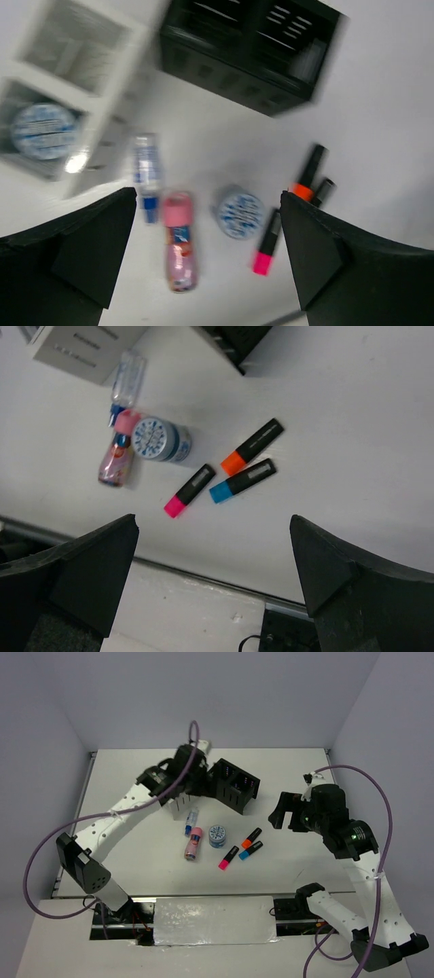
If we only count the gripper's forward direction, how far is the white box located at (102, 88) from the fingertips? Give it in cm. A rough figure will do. 14
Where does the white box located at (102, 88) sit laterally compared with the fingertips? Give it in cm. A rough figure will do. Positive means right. -11
